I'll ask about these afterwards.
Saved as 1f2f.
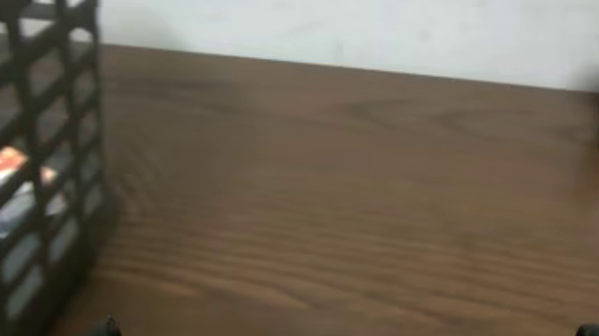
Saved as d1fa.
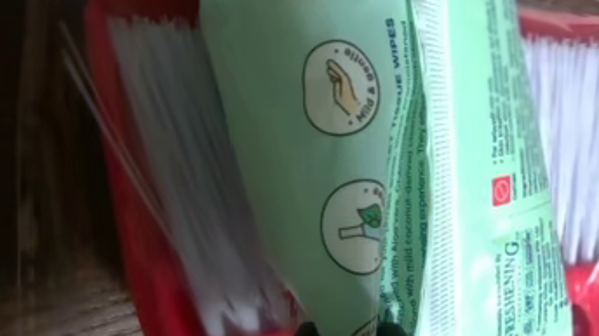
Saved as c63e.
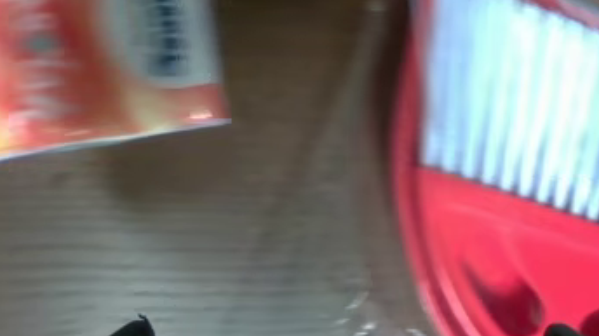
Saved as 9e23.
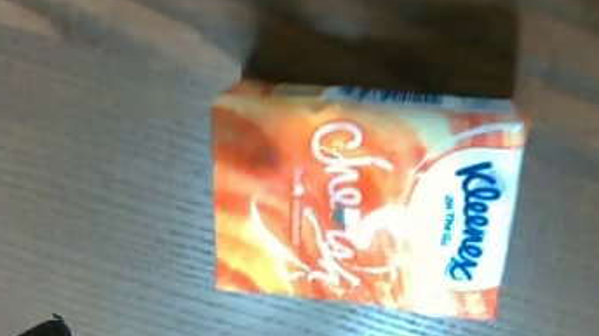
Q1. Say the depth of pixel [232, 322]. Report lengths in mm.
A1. In this image, the depth of pixel [232, 322] is roughly 184mm.

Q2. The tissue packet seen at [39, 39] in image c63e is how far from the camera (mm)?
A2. Relative to the camera, the tissue packet seen at [39, 39] in image c63e sits at a depth of 136mm.

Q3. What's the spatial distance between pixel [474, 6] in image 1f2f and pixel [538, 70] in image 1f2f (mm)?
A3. The Euclidean distance from pixel [474, 6] in image 1f2f to pixel [538, 70] in image 1f2f measures 108mm.

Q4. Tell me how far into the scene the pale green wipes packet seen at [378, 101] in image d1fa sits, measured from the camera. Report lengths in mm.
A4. Judging by eye, the pale green wipes packet seen at [378, 101] in image d1fa is 81mm from the camera.

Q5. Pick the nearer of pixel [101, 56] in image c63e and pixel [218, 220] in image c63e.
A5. Between pixel [101, 56] in image c63e and pixel [218, 220] in image c63e, the one more in the foreground is pixel [101, 56] in image c63e.

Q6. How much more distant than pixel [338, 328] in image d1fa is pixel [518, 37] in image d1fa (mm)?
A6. Along the viewing axis, pixel [518, 37] in image d1fa lies beyond pixel [338, 328] in image d1fa by 26mm.

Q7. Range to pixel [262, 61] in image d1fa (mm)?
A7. The depth of pixel [262, 61] in image d1fa is 82mm.

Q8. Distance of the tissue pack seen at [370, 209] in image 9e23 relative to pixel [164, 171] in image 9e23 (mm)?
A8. The actual distance between pixel [164, 171] in image 9e23 and the tissue pack seen at [370, 209] in image 9e23 is close to 67mm.

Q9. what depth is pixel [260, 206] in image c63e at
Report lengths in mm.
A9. The distance between the lens and pixel [260, 206] in image c63e is 178mm.

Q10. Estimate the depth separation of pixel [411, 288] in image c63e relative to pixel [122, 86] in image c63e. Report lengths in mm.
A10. Taking pixel [122, 86] in image c63e as the reference, pixel [411, 288] in image c63e is farther away by 50mm.

